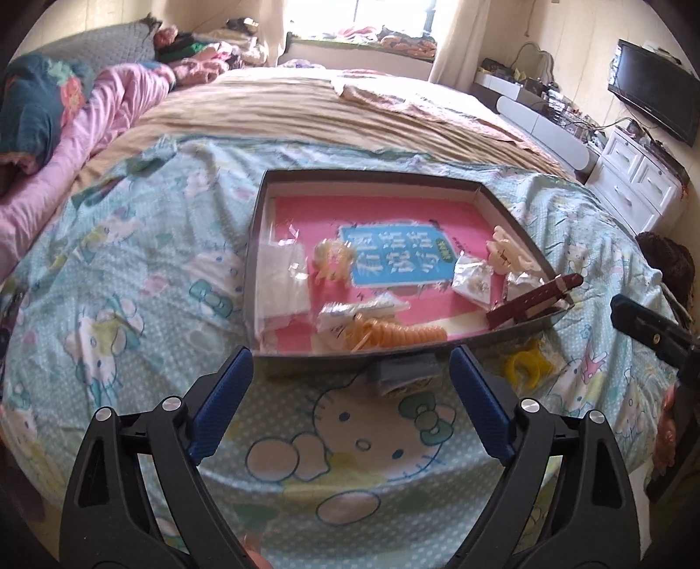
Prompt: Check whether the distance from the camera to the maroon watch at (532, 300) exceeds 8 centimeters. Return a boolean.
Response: True

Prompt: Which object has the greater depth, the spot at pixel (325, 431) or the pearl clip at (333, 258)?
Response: The pearl clip at (333, 258), I'd say.

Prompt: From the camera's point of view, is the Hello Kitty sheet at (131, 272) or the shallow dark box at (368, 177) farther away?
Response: The shallow dark box is the farther one.

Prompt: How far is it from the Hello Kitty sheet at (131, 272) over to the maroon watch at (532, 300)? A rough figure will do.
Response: Approximately 38 centimeters.

